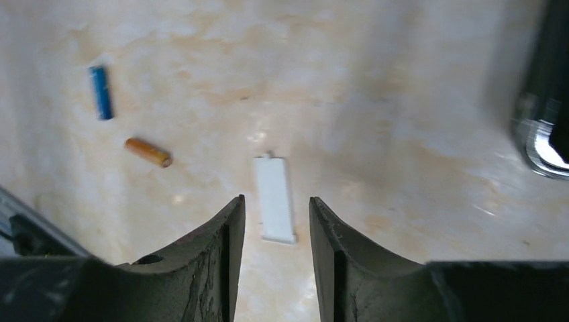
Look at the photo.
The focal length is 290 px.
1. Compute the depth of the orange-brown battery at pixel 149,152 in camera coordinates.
23.0 cm.
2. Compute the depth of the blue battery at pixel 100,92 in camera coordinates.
23.5 cm.
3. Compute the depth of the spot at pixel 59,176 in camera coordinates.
32.2 cm.
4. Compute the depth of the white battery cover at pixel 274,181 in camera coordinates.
19.3 cm.
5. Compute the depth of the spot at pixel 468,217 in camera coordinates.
14.7 cm.
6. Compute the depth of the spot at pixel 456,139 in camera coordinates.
13.8 cm.
